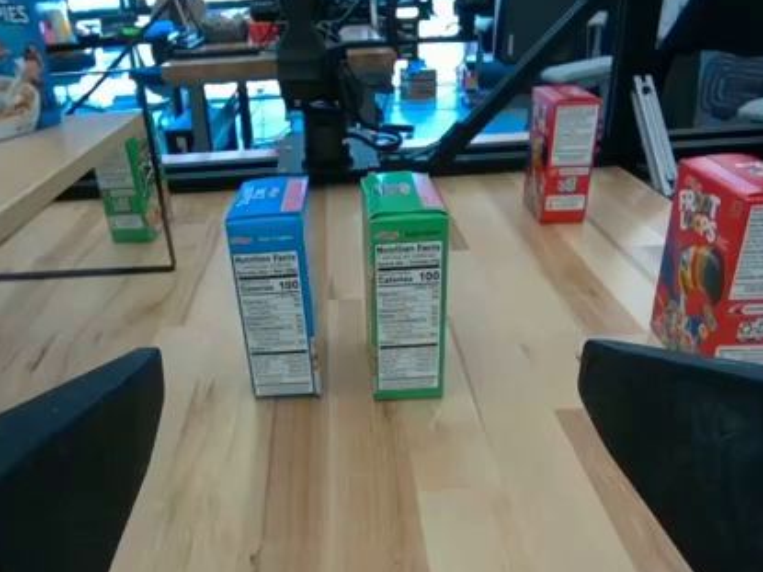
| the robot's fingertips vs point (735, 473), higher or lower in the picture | higher |
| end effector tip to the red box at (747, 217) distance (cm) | 31 |
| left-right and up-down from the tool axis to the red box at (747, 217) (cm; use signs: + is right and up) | (+22, -3) |
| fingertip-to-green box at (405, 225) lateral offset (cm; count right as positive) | +4 |
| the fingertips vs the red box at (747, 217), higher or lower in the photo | lower |
